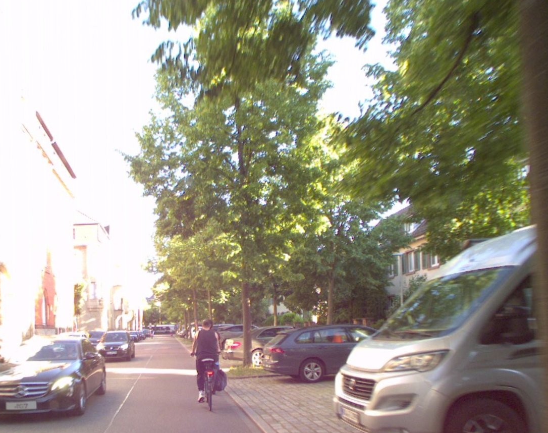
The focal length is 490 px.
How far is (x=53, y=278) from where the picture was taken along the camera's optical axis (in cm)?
3109

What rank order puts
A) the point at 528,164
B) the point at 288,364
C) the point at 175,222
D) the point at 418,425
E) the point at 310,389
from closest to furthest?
the point at 528,164
the point at 418,425
the point at 310,389
the point at 288,364
the point at 175,222

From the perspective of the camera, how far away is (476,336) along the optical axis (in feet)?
17.0

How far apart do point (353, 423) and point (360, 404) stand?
395mm

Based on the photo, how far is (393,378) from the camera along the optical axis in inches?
201

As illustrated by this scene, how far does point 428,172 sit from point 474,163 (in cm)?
35

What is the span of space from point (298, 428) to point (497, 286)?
327cm

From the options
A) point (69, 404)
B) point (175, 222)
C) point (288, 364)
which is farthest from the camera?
point (175, 222)

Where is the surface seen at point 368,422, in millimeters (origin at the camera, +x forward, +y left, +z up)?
(5131, -972, -2104)

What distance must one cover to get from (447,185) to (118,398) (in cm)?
785

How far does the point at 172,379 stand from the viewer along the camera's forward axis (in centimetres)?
1427

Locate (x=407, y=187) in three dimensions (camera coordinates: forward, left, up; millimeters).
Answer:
(5326, -1229, 225)

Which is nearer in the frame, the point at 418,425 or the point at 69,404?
the point at 418,425

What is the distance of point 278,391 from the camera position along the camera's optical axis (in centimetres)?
1082

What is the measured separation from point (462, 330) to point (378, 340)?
102 cm

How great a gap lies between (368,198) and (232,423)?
4207mm

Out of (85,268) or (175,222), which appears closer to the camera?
(175,222)

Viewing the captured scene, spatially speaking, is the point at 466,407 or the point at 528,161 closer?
the point at 528,161

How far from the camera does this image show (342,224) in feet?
89.7

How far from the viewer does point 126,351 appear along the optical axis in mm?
22699

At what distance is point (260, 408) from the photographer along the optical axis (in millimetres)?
8674

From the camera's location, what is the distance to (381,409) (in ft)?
16.7

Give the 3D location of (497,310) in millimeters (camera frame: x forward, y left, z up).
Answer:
(6931, -2760, -1233)
